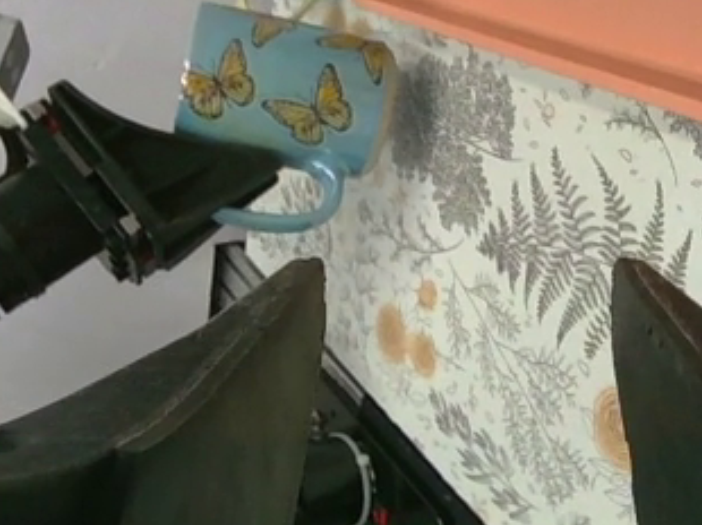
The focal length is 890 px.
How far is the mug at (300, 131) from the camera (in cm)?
48.4
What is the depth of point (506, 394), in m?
0.491
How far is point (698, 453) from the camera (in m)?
0.087
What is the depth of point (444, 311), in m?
0.541
